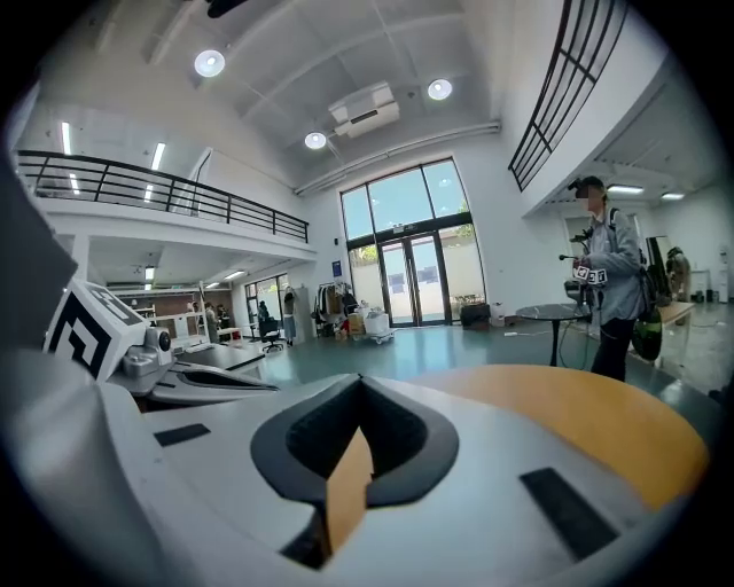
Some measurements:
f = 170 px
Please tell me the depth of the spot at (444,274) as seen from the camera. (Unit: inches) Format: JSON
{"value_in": 151.2}
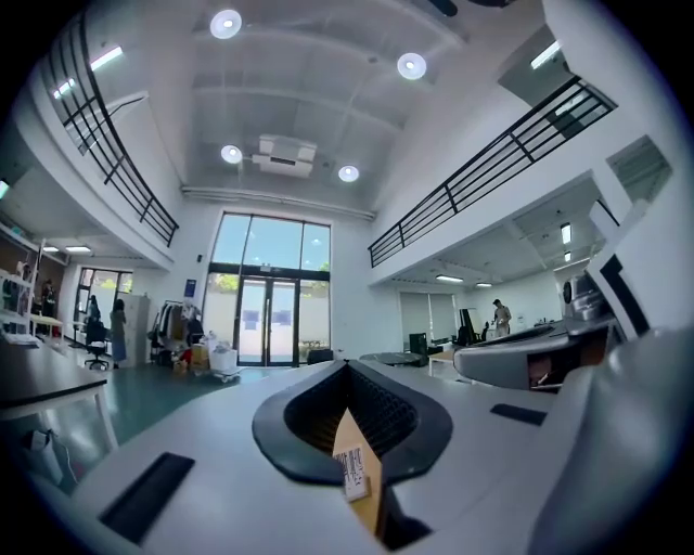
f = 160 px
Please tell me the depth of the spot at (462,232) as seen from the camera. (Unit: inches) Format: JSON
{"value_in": 84.2}
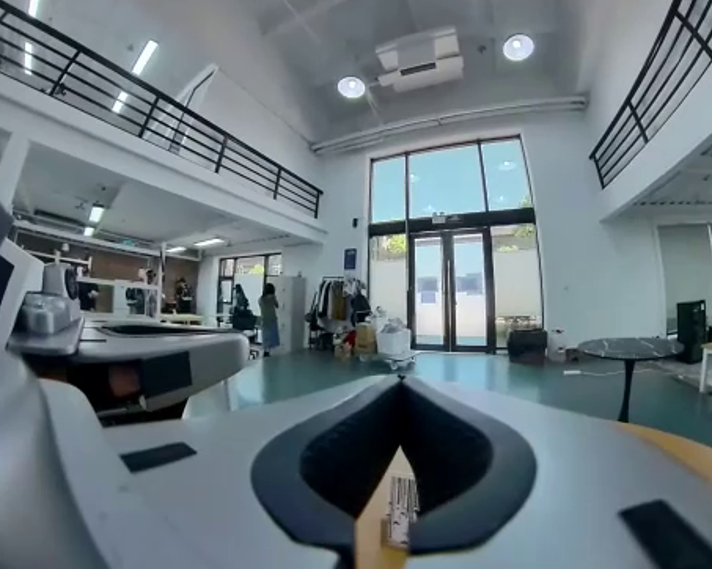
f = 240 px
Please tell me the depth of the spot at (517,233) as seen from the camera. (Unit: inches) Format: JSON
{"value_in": 136.5}
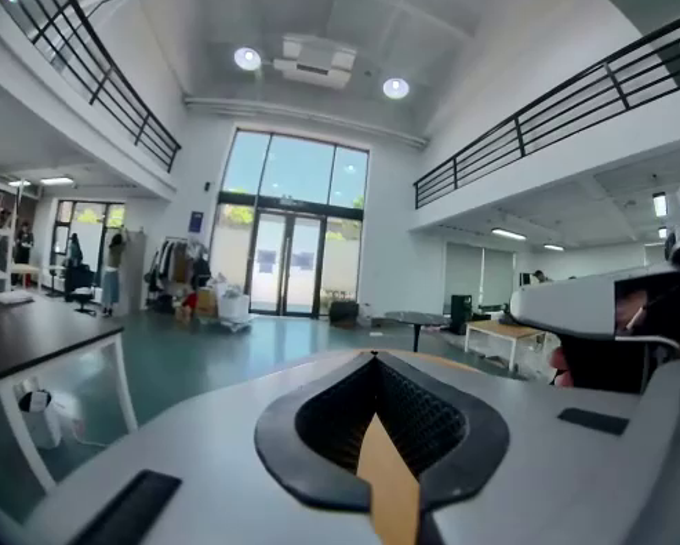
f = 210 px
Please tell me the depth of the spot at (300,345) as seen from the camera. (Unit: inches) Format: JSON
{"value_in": 122.7}
